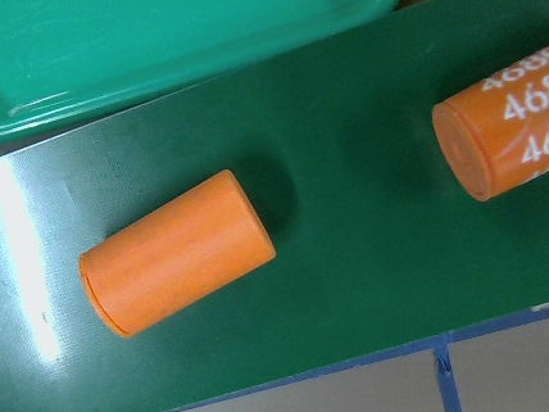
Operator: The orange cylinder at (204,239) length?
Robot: Roughly 76 mm at its longest.
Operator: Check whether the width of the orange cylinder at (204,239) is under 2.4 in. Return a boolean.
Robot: true
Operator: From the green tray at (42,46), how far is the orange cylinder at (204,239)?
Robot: Approximately 186 mm.
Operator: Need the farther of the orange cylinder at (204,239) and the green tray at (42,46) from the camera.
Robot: The green tray, by depth.
